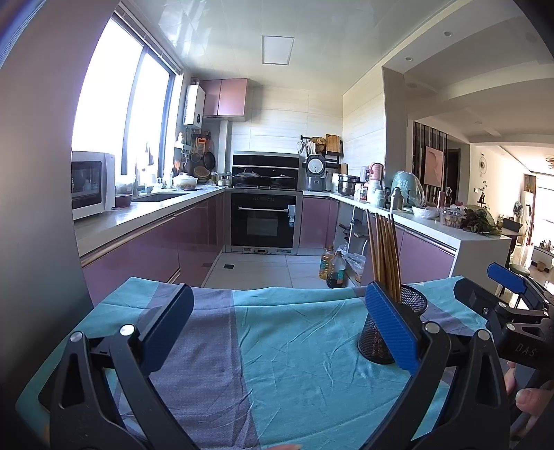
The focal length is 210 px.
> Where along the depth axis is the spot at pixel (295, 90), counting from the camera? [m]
2.589m from the camera.
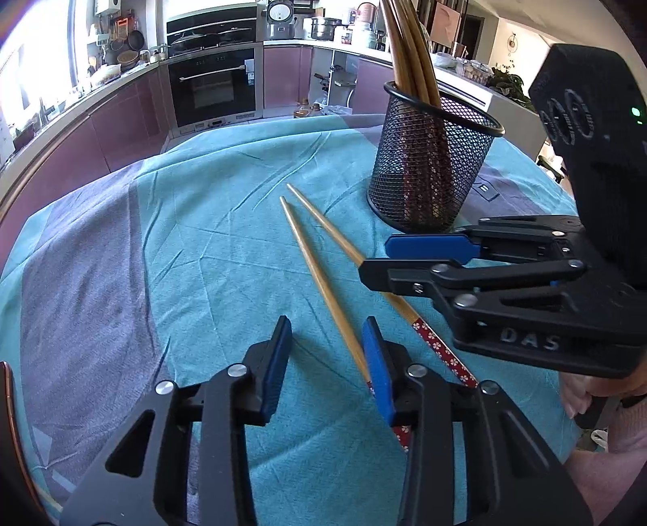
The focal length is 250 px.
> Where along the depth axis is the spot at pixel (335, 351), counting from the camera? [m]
0.120m from the camera.
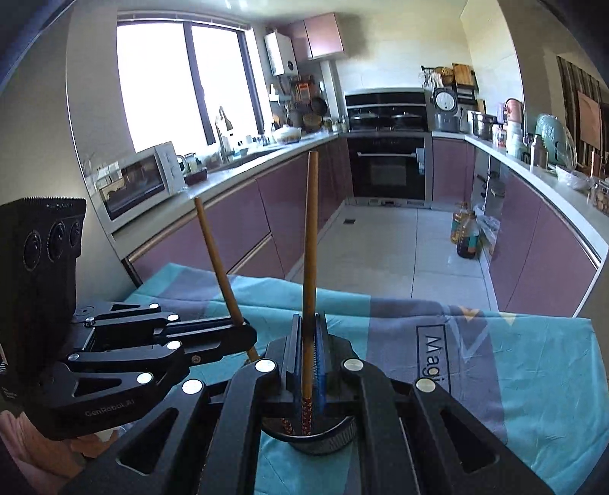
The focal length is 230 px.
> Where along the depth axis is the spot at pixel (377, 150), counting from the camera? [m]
1.940m from the camera.
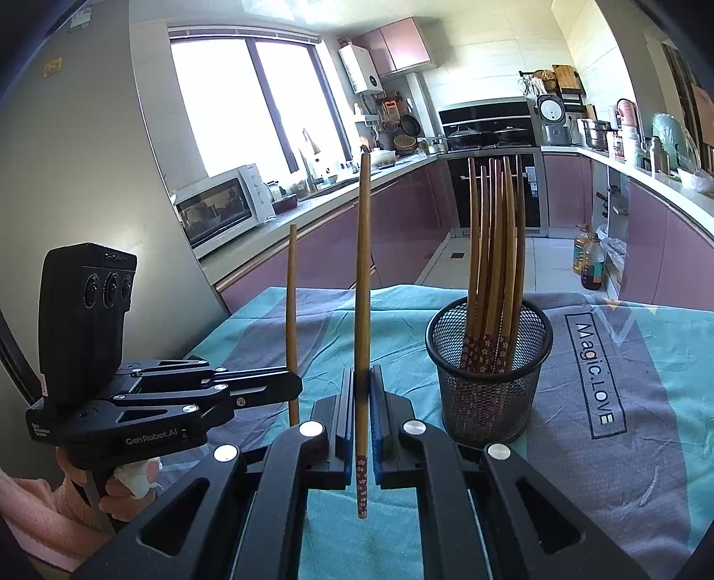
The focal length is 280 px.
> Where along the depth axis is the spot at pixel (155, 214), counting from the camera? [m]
0.416m from the camera.
